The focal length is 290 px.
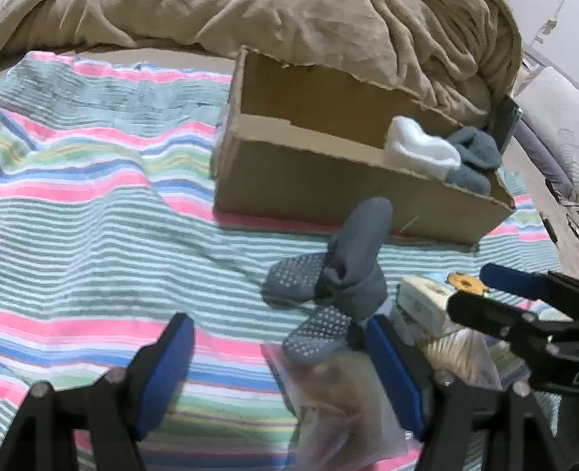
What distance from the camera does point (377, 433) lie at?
0.099 meters

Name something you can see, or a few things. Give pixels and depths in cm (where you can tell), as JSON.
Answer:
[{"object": "cardboard box", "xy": [326, 187], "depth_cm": 16.5}, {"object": "striped blanket", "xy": [46, 234], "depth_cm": 13.8}, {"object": "clear plastic bag", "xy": [336, 402]}]

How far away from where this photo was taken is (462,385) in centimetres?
6.5

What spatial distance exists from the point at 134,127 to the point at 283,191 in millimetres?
166

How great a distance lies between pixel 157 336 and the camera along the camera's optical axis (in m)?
0.119

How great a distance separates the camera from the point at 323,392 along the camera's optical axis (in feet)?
0.409

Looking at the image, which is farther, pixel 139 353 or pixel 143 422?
pixel 139 353

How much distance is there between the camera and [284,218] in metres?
0.192

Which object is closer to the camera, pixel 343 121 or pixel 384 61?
pixel 343 121

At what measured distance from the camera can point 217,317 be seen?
14.0 centimetres

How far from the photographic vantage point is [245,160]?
14.3 cm

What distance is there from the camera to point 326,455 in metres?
0.096

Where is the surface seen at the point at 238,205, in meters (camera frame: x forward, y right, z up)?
(0.178, -0.032, 0.019)

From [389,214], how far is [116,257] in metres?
0.148

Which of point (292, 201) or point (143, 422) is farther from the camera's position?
point (292, 201)

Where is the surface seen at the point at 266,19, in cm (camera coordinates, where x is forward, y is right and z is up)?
(34.1, -3.1, 32.3)

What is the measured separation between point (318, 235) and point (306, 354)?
9.0cm

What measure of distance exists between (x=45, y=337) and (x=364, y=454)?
7.02 inches
